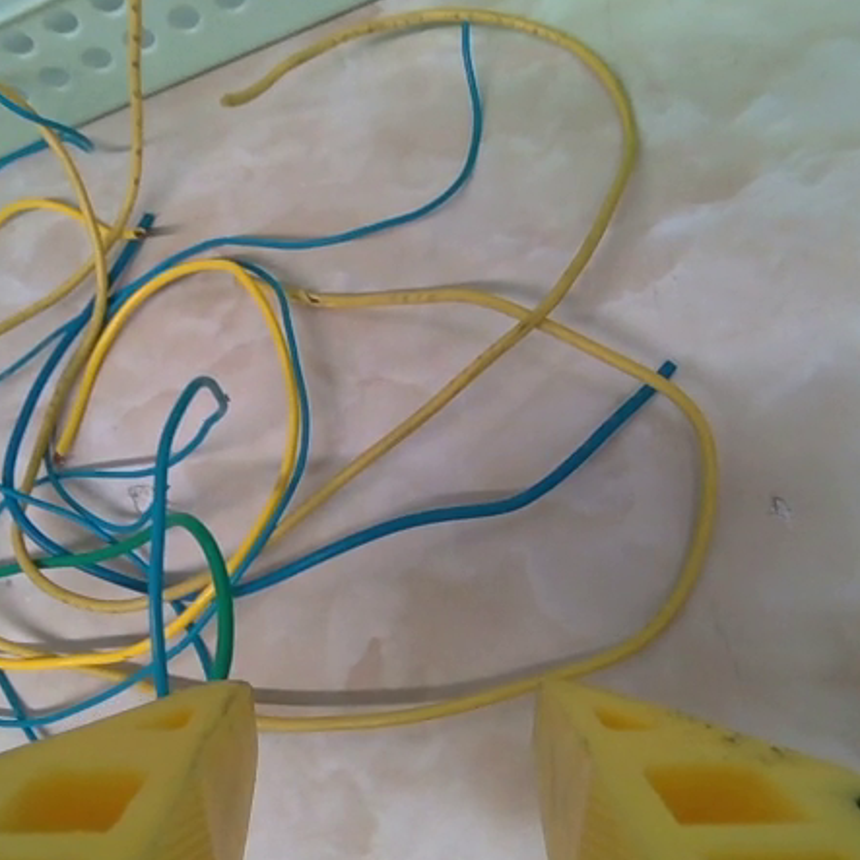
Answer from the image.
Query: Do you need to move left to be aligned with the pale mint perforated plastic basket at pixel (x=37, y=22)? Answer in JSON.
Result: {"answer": true}
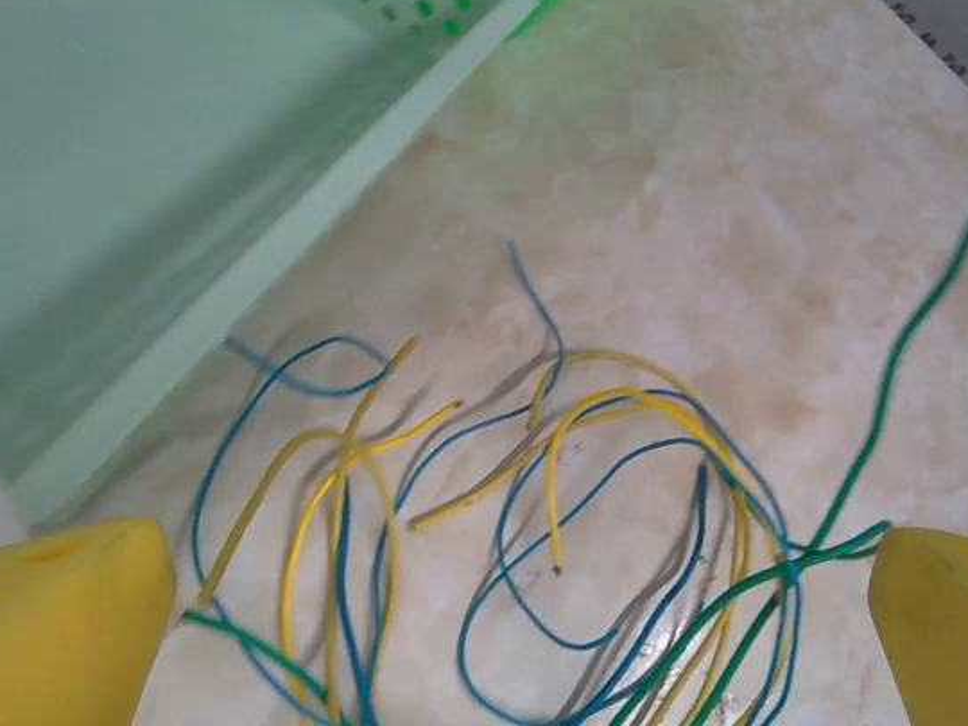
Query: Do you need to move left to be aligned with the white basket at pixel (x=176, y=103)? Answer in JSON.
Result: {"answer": true}
